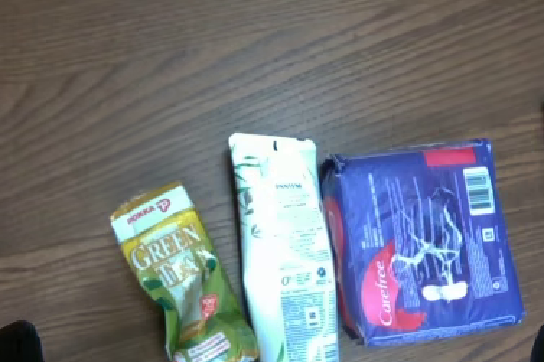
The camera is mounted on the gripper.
Tracing a straight line with your finger from the barcode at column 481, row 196 toward the green packet at column 211, row 346, do you move right or left?
left
If the green packet at column 211, row 346's image x-coordinate (increasing rightward) were mistakenly reported using the barcode's, would the value be too small or too large?
too large
Which side of the purple pack, left or right in the camera view, faces away from the white tube?
right
Would the purple pack have to move leftward in the image to sit directly above or below the white tube?
yes
